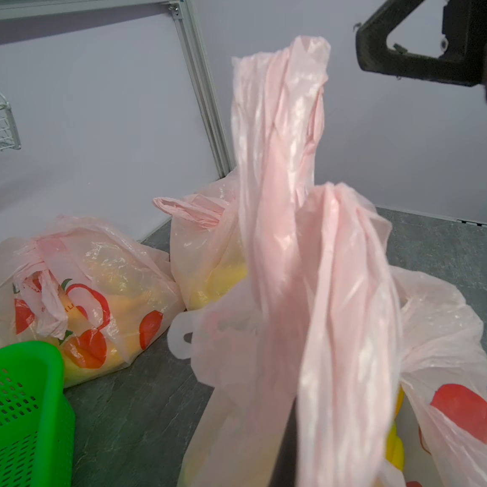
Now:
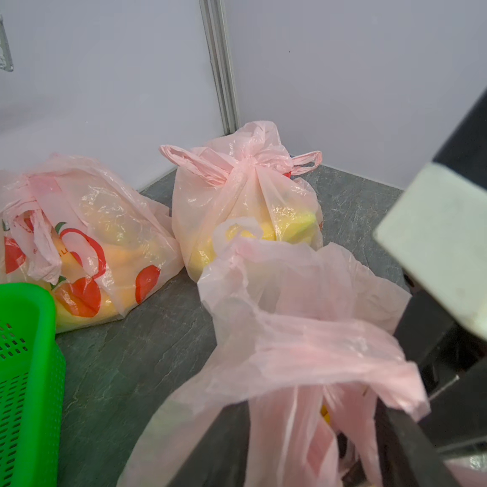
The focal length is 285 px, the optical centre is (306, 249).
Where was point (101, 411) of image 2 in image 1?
[110, 462]
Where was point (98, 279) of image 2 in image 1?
[103, 329]
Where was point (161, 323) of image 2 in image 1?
[166, 367]
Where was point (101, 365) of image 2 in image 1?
[109, 415]
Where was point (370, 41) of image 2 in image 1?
[343, 79]
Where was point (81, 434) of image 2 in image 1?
out of view
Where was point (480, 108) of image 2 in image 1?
moved
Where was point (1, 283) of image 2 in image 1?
[12, 343]
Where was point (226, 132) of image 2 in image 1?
[220, 175]
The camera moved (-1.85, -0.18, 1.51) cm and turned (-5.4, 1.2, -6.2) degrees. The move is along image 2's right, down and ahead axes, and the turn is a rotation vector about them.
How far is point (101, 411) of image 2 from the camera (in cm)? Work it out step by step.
Match in image 1: (110, 462)
Lens distortion: small, but non-square pixels can throw off triangulation
Depth by eye: about 31.9 cm
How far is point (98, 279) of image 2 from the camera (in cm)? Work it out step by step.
Match in image 1: (103, 329)
Lens distortion: small, but non-square pixels can throw off triangulation
Depth by eye: about 34.1 cm
